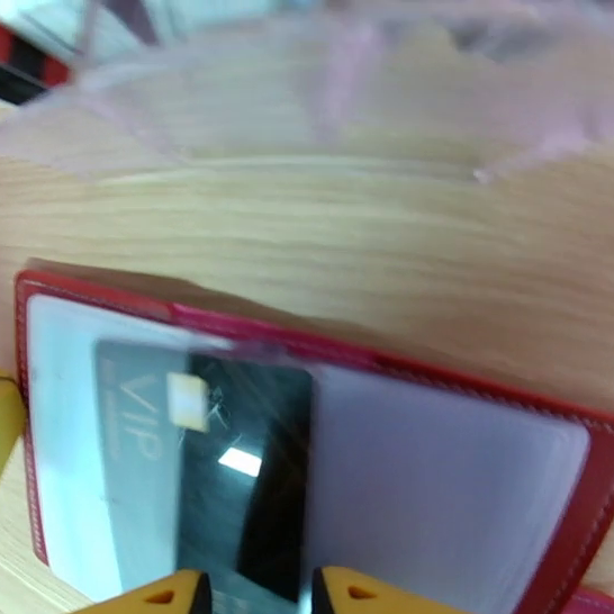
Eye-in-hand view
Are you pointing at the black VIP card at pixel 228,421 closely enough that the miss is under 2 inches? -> yes
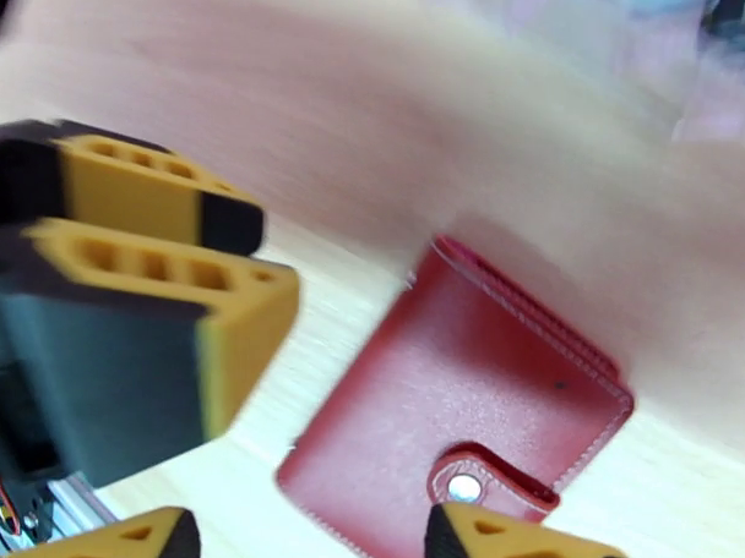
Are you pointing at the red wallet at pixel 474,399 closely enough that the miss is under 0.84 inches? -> no
